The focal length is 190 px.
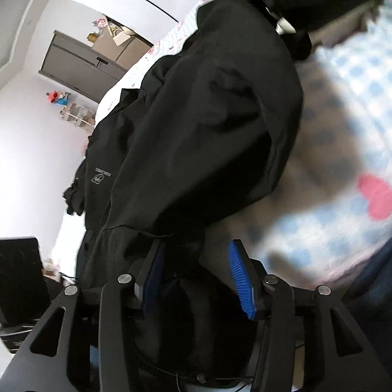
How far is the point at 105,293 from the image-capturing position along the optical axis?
0.061m

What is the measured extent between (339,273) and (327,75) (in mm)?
189

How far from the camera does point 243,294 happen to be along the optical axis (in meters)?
0.077

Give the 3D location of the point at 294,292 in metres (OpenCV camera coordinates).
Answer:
(0.044, 0.043, 0.067)

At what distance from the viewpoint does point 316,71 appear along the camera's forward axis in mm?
137

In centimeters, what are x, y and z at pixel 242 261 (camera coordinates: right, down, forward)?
(2.4, 3.4, 9.0)

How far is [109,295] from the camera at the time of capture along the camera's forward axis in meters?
0.060

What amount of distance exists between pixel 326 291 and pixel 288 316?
0.080ft

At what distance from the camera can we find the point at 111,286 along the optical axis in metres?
0.066

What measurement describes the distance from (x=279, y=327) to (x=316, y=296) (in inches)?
1.00

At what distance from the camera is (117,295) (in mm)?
61

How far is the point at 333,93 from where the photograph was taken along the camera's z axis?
4.78 inches

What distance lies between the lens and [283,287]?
0.066 m

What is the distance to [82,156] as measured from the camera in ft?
6.990

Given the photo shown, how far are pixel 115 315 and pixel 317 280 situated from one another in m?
0.127

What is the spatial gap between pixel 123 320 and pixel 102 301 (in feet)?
0.046

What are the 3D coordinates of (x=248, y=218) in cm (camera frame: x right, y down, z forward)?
(4.6, 2.0, 16.0)

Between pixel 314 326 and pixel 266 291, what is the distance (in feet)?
0.091
